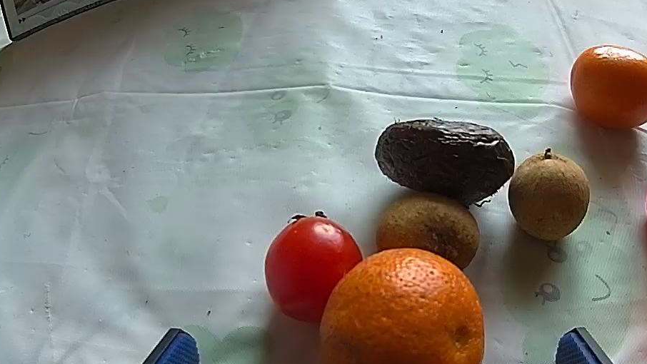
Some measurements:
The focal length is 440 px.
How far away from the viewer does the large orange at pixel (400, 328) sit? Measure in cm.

8.2 centimetres

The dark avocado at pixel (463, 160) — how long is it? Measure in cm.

4.0 centimetres

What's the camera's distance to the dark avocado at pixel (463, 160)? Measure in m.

0.120 metres

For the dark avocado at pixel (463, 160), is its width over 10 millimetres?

yes

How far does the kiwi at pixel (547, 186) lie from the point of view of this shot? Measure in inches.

4.8 inches

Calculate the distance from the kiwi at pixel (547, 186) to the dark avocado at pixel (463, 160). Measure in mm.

27 millimetres

